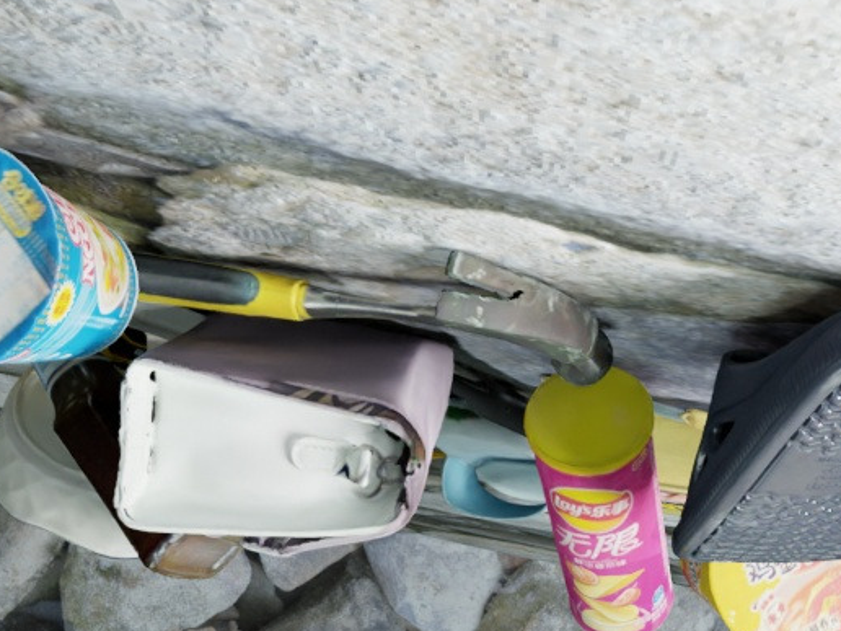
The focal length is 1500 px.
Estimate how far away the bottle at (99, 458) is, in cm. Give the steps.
Endpoints: (80, 360), (192, 578)
True size ≈ 13.7 cm
Size in the image = √((192 − 80)² + (578 − 360)²) = 245 px
Depth = focal length × true size / size in the image = 1500 × 13.7 / 245 = 83.9 cm
